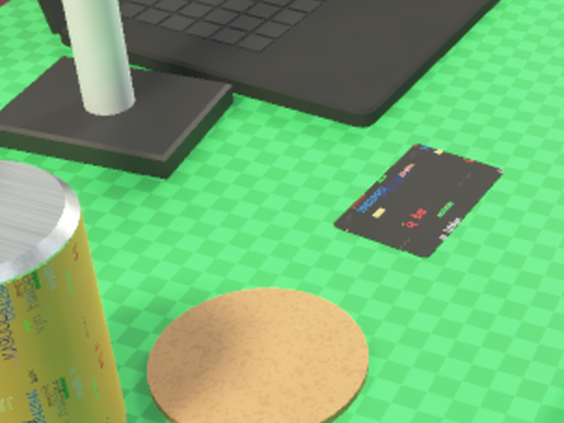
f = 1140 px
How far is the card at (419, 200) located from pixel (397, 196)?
0.5 inches
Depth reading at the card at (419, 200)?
22.6 inches
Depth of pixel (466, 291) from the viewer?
20.3 inches
